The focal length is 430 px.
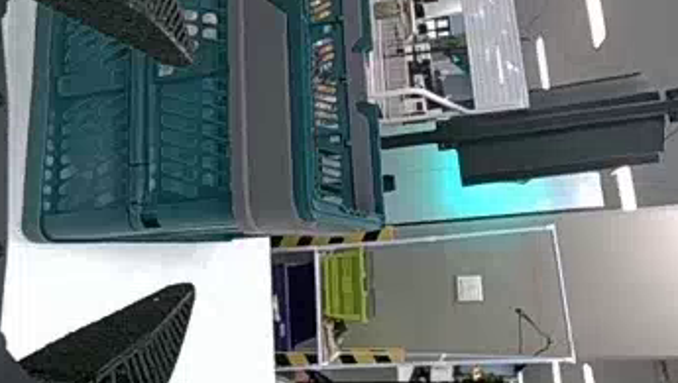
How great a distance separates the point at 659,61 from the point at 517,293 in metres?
2.364

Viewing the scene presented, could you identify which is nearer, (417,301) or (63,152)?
(63,152)

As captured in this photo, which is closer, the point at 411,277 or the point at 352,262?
the point at 352,262

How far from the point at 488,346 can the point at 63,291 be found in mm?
2103

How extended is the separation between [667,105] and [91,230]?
1.653 m

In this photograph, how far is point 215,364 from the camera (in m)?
0.604

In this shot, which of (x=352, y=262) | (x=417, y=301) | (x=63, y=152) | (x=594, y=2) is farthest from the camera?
(x=594, y=2)

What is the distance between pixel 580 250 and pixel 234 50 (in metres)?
2.188

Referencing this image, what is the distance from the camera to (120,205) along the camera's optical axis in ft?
1.136

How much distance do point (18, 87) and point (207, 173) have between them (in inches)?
7.57

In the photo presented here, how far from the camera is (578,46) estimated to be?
4.358 meters

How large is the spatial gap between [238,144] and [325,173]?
300 mm

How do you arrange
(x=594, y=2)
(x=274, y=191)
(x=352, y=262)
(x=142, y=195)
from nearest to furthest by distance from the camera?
(x=274, y=191)
(x=142, y=195)
(x=352, y=262)
(x=594, y=2)

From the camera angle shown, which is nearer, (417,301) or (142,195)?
(142,195)

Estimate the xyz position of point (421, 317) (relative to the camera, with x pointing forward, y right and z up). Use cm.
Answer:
(223.7, 43.5, -65.6)

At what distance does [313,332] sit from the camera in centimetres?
212.3

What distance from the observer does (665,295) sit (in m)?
1.923

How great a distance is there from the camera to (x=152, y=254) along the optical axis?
1.652 feet

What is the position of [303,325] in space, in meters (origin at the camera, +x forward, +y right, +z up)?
(2.065, -0.164, -0.632)

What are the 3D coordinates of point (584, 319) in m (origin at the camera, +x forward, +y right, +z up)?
(2.017, 1.192, -0.620)

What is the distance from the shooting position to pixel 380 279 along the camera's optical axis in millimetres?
2328

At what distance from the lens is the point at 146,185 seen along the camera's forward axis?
0.338 meters

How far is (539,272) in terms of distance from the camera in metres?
2.085
